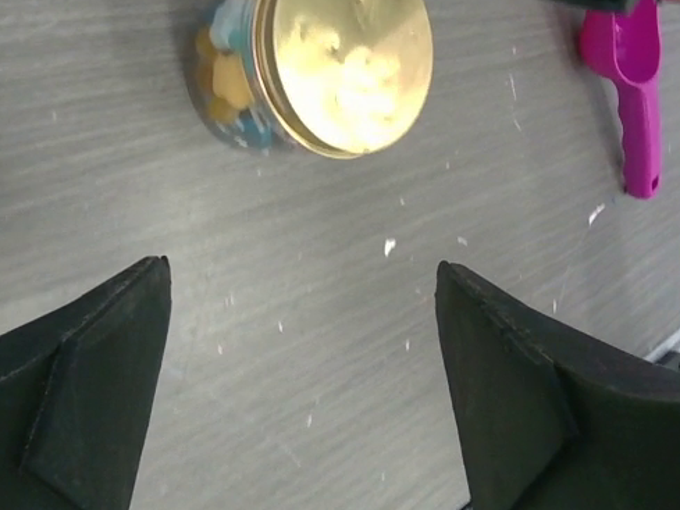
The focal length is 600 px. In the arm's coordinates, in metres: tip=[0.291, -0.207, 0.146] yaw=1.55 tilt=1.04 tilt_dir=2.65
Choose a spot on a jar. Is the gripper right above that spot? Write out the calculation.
Jar: pixel (313, 38)
Going straight down, the gripper lands at: (119, 246)
Gap right in the picture ≈ 0.046 m
Gap up in the picture ≈ 0.079 m
Picture right, in the arm's axes = (cos(yaw), sin(yaw)) = (cos(1.55), sin(1.55)) = (0.021, 1.000)
Picture up, in the arm's axes = (-sin(yaw), cos(yaw)) = (-1.000, 0.021)
Move = gap right × picture right + gap up × picture up = 0.046 × (0.021, 1.000) + 0.079 × (-1.000, 0.021) = (-0.078, 0.048) m
Target = tip + move = (0.291, -0.207) + (-0.078, 0.048) = (0.213, -0.159) m
Length of the move = √((-0.078)² + 0.048²) = 0.092 m
Lined up (within 0.02 m)? 0.092 ≥ 0.02, so no
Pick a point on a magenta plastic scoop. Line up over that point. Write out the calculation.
Magenta plastic scoop: pixel (620, 46)
Going straight down, the gripper lands at: (119, 246)
Gap right in the picture ≈ 0.365 m
Gap up in the picture ≈ 0.136 m
Picture right, in the arm's axes = (cos(yaw), sin(yaw)) = (cos(1.55), sin(1.55)) = (0.021, 1.000)
Picture up, in the arm's axes = (-sin(yaw), cos(yaw)) = (-1.000, 0.021)
Move = gap right × picture right + gap up × picture up = 0.365 × (0.021, 1.000) + 0.136 × (-1.000, 0.021) = (-0.128, 0.368) m
Target = tip + move = (0.291, -0.207) + (-0.128, 0.368) = (0.163, 0.161) m
Length of the move = √((-0.128)² + 0.368²) = 0.390 m
Already lined up (within 0.02 m)? 0.390 ≥ 0.02, so no
